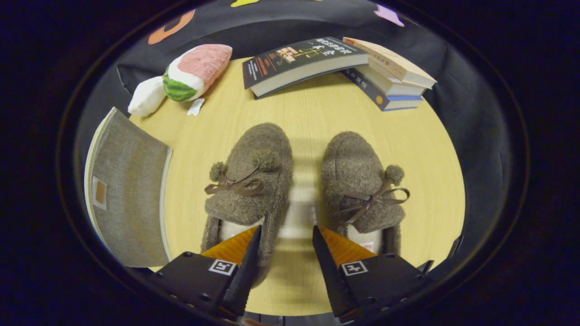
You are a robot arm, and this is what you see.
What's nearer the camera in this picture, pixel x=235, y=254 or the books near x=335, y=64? pixel x=235, y=254
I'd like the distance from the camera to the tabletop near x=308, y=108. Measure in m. 0.255
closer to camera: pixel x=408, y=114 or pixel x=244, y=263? pixel x=244, y=263
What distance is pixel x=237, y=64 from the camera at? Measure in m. 0.346
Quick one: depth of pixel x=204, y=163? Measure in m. 0.205
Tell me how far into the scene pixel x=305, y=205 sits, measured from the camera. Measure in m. 0.183
